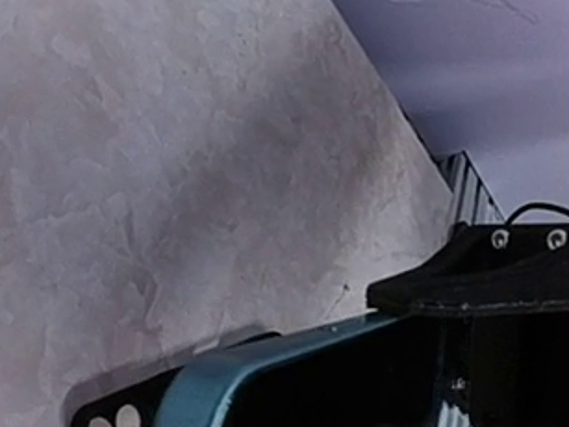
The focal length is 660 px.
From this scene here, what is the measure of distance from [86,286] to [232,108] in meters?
0.17

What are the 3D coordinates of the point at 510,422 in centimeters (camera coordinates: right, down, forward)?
(7.3, 7.1, 20.1)

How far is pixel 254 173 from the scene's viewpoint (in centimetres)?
41.9

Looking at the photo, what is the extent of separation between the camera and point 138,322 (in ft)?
1.02

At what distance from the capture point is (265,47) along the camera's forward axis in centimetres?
47.6

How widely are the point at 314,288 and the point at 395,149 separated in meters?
0.22

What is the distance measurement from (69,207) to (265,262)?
0.14 m

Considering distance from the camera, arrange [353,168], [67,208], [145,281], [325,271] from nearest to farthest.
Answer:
[67,208], [145,281], [325,271], [353,168]

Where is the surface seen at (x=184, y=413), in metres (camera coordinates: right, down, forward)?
(-0.012, 0.024, 0.076)

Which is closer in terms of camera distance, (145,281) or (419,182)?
(145,281)

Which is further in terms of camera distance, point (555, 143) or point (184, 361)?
point (555, 143)

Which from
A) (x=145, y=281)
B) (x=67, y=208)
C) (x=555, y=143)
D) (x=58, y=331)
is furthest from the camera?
(x=555, y=143)

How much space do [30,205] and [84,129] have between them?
0.06 metres

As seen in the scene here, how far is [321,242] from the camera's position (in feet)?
1.49

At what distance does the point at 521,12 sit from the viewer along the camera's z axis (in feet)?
2.00

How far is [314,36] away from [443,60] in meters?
0.19

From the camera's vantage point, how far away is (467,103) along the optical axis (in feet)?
2.27

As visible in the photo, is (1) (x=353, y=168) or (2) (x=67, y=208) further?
(1) (x=353, y=168)

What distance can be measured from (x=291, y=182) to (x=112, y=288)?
0.589 ft

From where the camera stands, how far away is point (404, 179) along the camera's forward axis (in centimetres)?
59.2

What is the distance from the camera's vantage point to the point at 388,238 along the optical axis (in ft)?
1.76

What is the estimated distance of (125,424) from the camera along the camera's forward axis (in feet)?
0.93

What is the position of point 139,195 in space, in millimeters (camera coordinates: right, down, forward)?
(-75, -8, 337)
